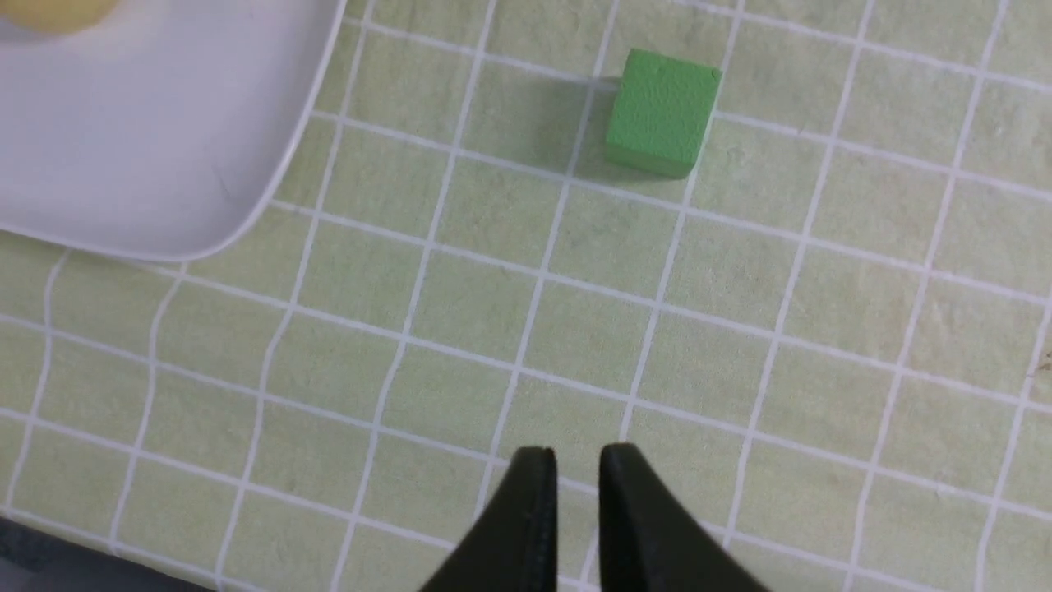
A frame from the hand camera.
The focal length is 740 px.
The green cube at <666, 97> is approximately 3.4 cm in width.
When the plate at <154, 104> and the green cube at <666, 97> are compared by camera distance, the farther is the plate.
